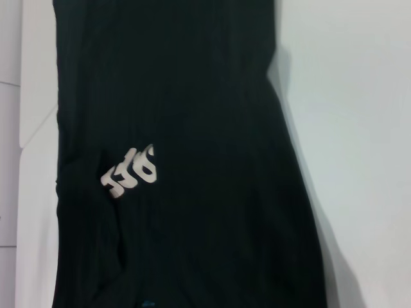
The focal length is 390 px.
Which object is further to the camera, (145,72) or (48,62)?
(48,62)

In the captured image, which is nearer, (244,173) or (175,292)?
(244,173)

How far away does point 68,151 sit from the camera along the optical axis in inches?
23.16

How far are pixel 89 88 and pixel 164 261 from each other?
31.8cm

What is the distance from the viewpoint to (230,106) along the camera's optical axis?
31.7 cm

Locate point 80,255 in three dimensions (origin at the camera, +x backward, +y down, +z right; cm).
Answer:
(-50.8, 12.9, -16.6)

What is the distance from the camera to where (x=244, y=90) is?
30.8cm

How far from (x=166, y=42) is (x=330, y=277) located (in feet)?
0.939

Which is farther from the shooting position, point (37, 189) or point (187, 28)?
point (37, 189)

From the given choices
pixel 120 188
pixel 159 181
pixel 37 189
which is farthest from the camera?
pixel 37 189

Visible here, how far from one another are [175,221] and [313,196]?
0.142 m

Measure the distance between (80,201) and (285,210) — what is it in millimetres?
337

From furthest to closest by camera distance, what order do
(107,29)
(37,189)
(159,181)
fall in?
(37,189)
(107,29)
(159,181)

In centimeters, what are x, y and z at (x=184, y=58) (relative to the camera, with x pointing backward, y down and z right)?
(-38.5, -9.6, -2.5)

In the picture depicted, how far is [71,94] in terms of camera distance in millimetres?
629

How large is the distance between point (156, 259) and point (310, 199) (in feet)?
0.570

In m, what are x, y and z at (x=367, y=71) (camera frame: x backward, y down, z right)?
(-0.240, -0.052, 0.097)

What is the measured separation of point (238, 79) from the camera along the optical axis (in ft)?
1.035

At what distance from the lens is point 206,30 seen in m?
0.360

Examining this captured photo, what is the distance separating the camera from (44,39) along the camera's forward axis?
81.3 cm

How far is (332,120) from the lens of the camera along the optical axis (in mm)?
258

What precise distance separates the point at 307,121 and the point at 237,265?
118 mm

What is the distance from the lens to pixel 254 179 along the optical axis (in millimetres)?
289
